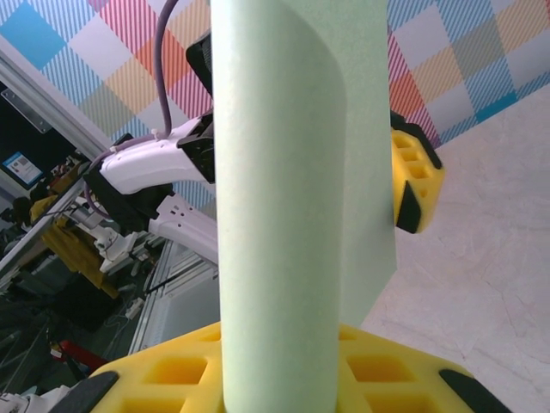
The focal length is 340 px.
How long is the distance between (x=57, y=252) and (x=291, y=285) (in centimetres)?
253.7

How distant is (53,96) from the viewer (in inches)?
27.41

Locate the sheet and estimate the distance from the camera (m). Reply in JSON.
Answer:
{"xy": [292, 173], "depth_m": 0.048}

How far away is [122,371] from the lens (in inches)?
2.52

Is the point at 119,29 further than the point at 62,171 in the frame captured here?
No

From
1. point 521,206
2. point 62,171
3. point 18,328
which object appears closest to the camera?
point 521,206

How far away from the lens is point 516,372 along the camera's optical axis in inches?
15.08

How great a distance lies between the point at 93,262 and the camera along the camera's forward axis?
89.17 inches

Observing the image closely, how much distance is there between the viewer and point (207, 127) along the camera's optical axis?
0.357 m

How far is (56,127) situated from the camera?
28.21 inches

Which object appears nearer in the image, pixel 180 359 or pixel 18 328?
pixel 180 359

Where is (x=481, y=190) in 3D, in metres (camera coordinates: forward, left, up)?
(0.584, -0.367, 0.030)

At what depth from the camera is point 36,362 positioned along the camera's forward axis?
267.4cm

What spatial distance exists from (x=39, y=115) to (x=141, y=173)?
457 millimetres

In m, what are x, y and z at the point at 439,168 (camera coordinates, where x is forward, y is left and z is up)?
(0.188, -0.094, 0.022)

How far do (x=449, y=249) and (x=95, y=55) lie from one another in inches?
29.14

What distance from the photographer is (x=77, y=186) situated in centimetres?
82.1

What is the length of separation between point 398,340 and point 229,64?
52.7 cm
